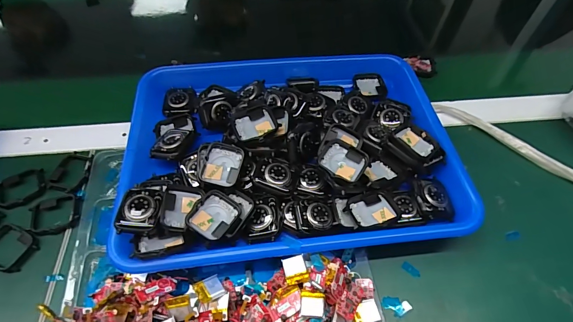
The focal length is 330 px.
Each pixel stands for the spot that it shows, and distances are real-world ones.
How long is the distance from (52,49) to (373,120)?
141.1 cm

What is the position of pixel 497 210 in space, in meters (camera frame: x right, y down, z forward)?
(0.212, 0.050, 0.329)

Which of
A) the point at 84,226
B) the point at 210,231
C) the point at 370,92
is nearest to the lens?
the point at 210,231

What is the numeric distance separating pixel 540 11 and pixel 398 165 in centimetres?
74.5

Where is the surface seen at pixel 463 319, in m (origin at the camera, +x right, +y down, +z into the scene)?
(0.150, 0.134, 0.277)

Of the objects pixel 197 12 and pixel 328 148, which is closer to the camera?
pixel 328 148

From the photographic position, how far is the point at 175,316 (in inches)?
10.07

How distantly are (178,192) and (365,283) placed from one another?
0.181 metres

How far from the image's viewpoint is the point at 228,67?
0.412 meters

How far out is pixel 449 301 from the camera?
285mm

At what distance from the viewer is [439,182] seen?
0.323 metres

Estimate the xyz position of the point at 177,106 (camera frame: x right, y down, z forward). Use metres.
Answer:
(-0.126, -0.063, 0.380)

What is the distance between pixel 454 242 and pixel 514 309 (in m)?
0.069

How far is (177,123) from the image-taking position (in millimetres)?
369

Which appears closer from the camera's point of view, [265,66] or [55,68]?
[265,66]

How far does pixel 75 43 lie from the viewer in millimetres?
1323

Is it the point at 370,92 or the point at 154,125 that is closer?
the point at 154,125

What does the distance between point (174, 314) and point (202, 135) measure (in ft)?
0.589

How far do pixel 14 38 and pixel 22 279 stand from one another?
1.273m

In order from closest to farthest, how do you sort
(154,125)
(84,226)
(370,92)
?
(84,226)
(154,125)
(370,92)

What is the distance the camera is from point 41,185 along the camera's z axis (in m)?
0.343

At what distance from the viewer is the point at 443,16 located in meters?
1.635

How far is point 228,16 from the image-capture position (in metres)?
1.066
